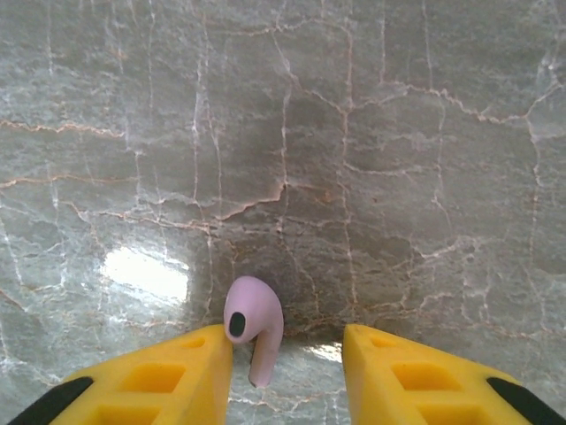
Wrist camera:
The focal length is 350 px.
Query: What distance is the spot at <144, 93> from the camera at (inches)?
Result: 3.3 in
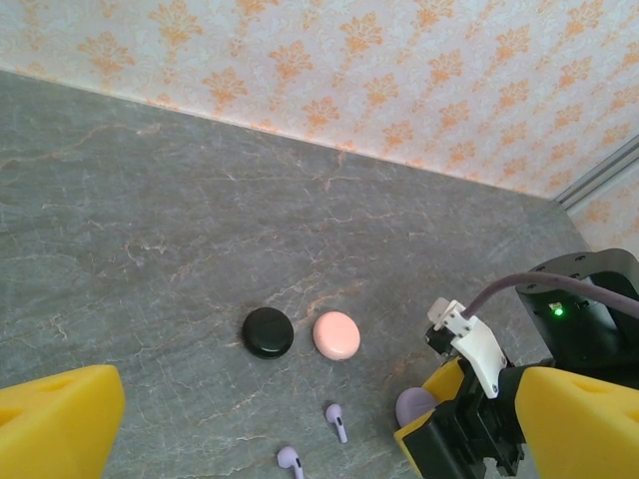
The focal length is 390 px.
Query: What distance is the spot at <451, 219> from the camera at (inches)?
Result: 24.8 in
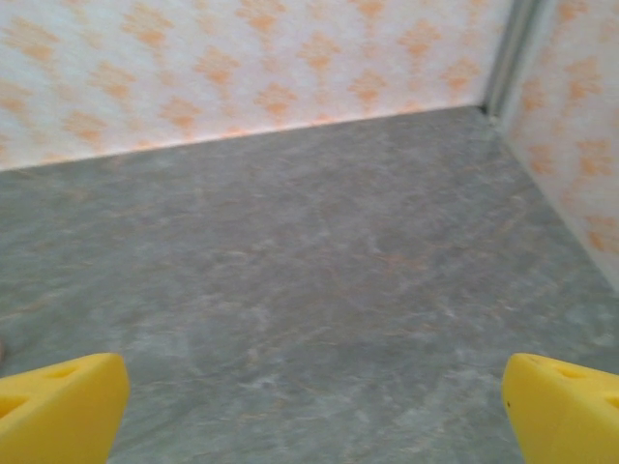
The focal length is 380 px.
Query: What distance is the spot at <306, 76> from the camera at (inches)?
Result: 21.5 in
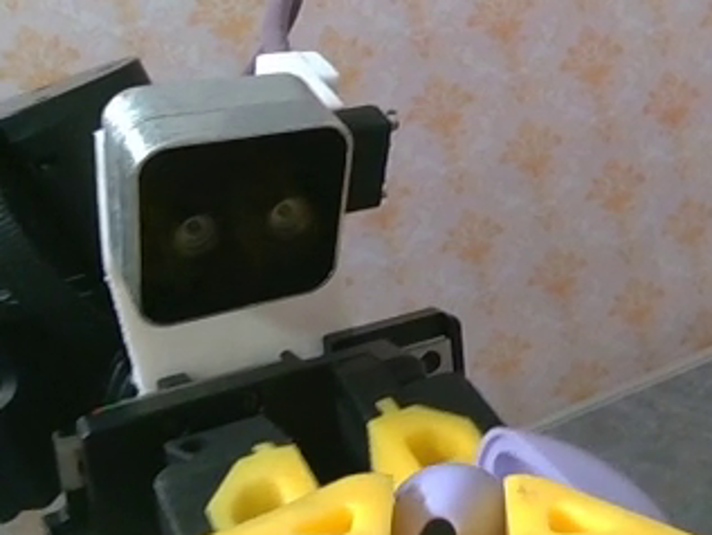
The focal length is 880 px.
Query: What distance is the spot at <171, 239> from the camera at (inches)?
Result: 6.5 in
